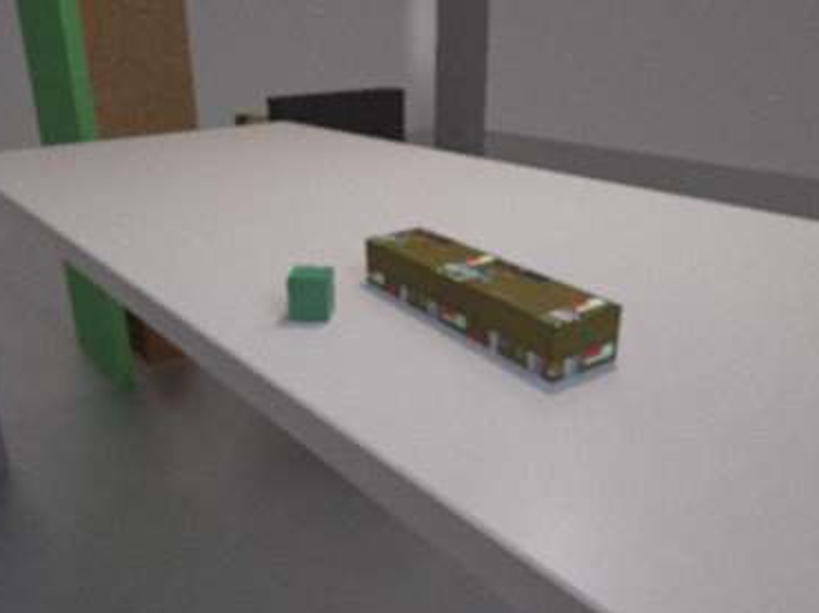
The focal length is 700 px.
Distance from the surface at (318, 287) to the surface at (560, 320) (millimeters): 163 mm
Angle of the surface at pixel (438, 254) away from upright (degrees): 90 degrees
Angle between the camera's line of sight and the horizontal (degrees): 22 degrees
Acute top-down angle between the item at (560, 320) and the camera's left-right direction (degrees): 55 degrees
